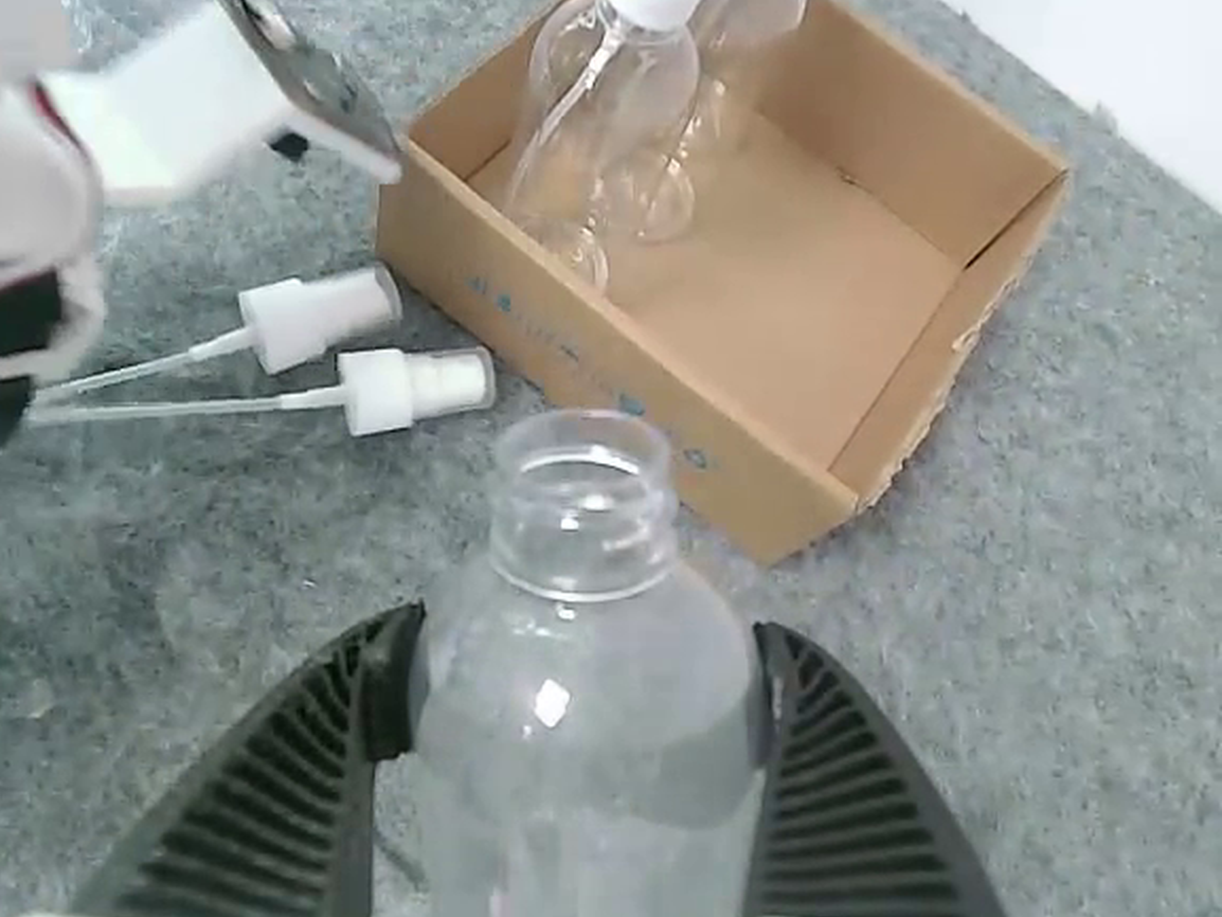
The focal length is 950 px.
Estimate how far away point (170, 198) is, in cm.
18.6
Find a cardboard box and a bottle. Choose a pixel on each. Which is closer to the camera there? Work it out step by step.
Cardboard box: pixel (795, 339), depth ≈ 32.8 cm
Bottle: pixel (589, 691), depth ≈ 12.3 cm
Comparison: 12.3 < 32.8
Answer: bottle
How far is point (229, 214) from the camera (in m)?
0.30
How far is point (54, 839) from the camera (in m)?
0.22
